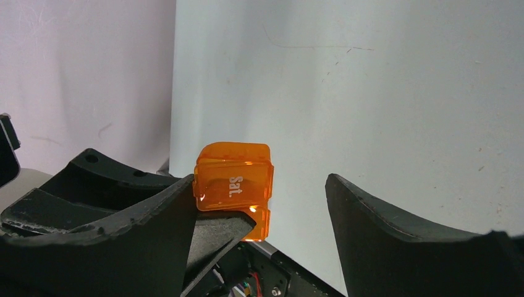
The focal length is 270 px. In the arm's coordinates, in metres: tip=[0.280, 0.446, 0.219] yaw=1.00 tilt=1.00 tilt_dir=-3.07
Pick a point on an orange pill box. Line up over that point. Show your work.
Orange pill box: at (233, 168)
Spot straight below the gripper: (386, 147)
Gap right in the image: about -0.004 m
Gap up in the image: about 0.008 m (as if seen from straight overhead; perspective puts the point's pixel below the landing spot)
Image right, in the arm's axes = (cos(yaw), sin(yaw)) = (cos(1.00), sin(1.00)) = (0.540, 0.841)
Image up, in the arm's axes = (-sin(yaw), cos(yaw)) = (-0.841, 0.540)
Move = gap right * image right + gap up * image up = -0.004 * (0.540, 0.841) + 0.008 * (-0.841, 0.540) = (-0.009, 0.001) m
New position = tip + move = (0.280, 0.446) + (-0.009, 0.001) = (0.271, 0.447) m
Length of the move = sqrt((-0.009)^2 + 0.001^2) = 0.009 m
Lined up to begin with (within 0.02 m)? 0.009 < 0.02, so yes
